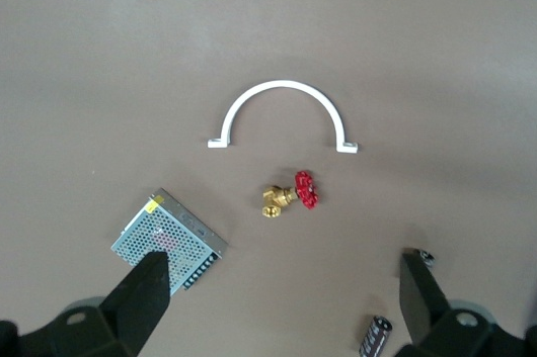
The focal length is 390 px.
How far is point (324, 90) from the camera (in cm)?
52.8
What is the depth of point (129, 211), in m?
0.570
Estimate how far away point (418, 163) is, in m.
0.541
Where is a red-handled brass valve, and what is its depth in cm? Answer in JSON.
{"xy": [291, 196], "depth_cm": 52.7}
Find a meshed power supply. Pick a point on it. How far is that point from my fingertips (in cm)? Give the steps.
Where the fingertips would meet: at (284, 274), depth ≈ 16.4 cm
Meshed power supply: at (169, 238), depth ≈ 53.7 cm
Forward = object depth - fingertip depth = 53.7 - 16.4 = 37.3 cm
Right of the fingertips ≈ -18.1 cm
Down from the fingertips ≈ 9.1 cm
Total distance = sqrt(forward^2 + right^2 + down^2) = sqrt(37.3^2 + (-18.1)^2 + 9.1^2) = 42.4 cm
